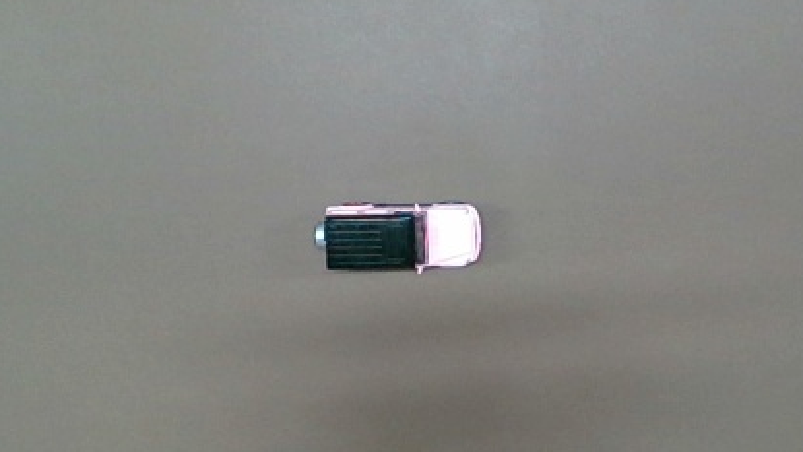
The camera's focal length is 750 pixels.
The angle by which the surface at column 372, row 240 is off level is 2°.
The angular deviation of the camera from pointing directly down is 10°.
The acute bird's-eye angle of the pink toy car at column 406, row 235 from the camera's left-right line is 0°.
